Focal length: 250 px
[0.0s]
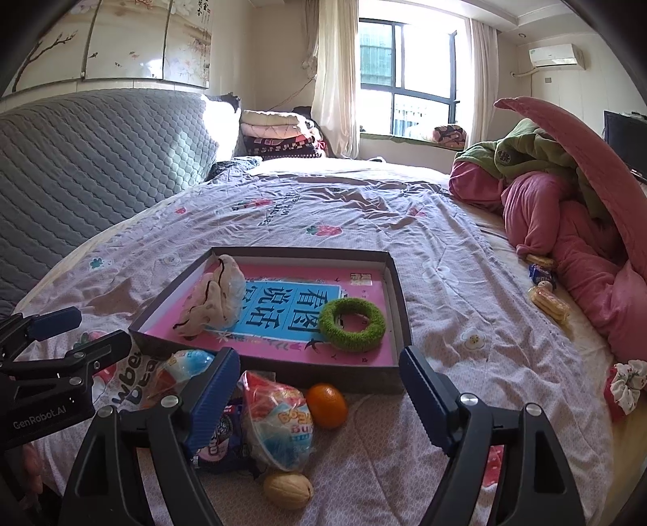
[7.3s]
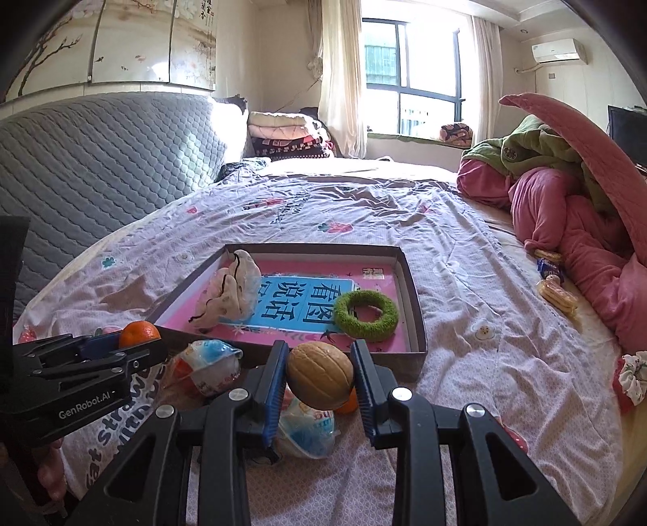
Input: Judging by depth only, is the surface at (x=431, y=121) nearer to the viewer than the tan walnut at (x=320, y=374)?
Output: No.
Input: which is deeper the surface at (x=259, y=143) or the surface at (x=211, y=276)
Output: surface at (x=259, y=143)
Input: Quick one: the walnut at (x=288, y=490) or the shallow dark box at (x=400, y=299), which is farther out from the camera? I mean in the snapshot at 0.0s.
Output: shallow dark box
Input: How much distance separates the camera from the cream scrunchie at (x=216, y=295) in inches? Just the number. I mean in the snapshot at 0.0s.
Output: 9.8
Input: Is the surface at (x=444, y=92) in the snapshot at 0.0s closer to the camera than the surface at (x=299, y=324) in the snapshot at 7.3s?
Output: No.
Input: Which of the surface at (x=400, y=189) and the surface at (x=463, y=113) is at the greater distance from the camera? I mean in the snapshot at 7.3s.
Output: surface at (x=463, y=113)
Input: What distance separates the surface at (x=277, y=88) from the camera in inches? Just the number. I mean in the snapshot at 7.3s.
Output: 84.3
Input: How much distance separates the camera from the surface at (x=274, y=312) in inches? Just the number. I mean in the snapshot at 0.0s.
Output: 11.7
